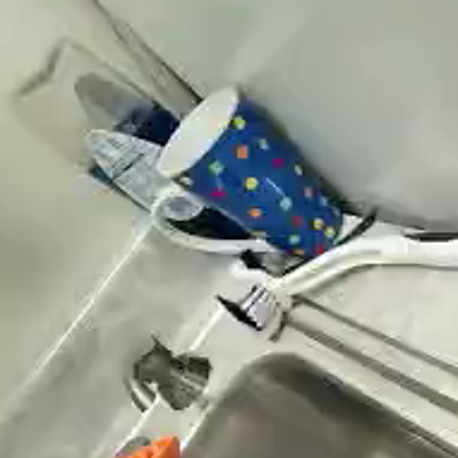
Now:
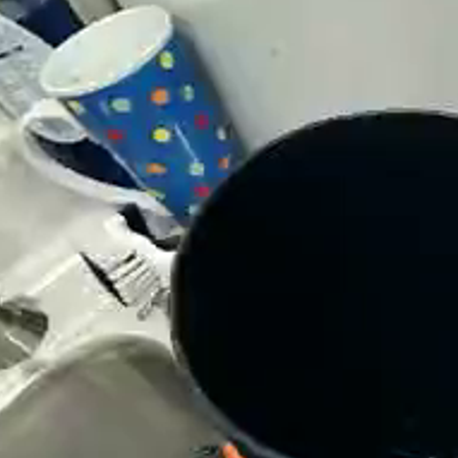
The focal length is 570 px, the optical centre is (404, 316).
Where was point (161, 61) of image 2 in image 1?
[236, 124]
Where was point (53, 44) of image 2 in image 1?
[162, 143]
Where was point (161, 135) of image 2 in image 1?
[252, 183]
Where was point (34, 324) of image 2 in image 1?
[200, 368]
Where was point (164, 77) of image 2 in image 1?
[241, 136]
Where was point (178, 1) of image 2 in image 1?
[243, 76]
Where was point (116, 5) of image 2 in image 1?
[198, 99]
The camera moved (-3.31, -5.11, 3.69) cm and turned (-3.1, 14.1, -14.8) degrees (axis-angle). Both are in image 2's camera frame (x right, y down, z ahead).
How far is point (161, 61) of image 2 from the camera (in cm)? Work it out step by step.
Same point in image 1: (236, 124)
Lens distortion: small
Without the rotation = (236, 124) rotated by (3.1, -14.1, 14.8) degrees = (133, 7)
Shift in y = 7 - 61 = -54 px
Pixels from centre = 7 - 316 = -309 px
Depth = (focal length * move down - pixels from centre * move ahead) / shift = (570 * (-5.11) - (-309) * 3.69) / (-54) = (-2912.7 - (-1140.21)) / (-54) = -1772.49 / (-54) = 32.8 cm
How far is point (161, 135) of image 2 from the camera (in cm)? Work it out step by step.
Same point in image 1: (252, 183)
Lens distortion: small
Without the rotation = (252, 183) rotated by (3.1, -14.1, 14.8) degrees = (135, 78)
Shift in y = 78 - 135 = -57 px
Pixels from centre = 78 - 316 = -238 px
Depth = (focal length * move down - pixels from centre * move ahead) / shift = (570 * (-5.11) - (-238) * 3.69) / (-57) = (-2912.7 - (-878.22)) / (-57) = -2034.48 / (-57) = 35.7 cm
